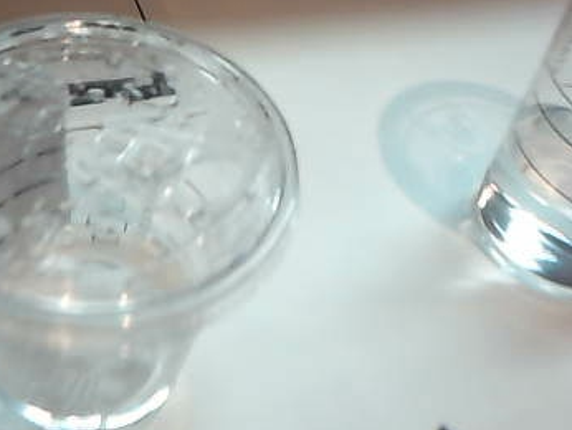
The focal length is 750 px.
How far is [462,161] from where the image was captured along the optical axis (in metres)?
0.355

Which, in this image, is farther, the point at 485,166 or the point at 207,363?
the point at 485,166

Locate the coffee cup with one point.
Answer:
(86, 209)

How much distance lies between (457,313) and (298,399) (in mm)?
76

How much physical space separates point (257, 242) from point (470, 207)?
0.619 ft

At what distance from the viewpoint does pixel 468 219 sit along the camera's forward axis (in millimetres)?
331

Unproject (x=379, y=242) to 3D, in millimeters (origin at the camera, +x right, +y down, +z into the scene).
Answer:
(38, 11, 312)

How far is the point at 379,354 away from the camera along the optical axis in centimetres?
27.9

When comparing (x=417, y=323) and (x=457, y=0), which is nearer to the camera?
(x=417, y=323)

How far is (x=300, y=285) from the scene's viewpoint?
0.290m

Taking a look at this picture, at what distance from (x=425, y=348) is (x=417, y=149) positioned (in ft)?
0.341

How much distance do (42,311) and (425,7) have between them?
345 mm

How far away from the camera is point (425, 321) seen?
29.3 cm

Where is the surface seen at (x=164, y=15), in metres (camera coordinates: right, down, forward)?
(-0.062, -0.103, 0.377)

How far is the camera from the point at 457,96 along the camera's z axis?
0.386 meters

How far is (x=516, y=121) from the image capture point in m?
0.293

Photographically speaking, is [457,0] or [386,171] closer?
[386,171]

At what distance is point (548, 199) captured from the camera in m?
0.284
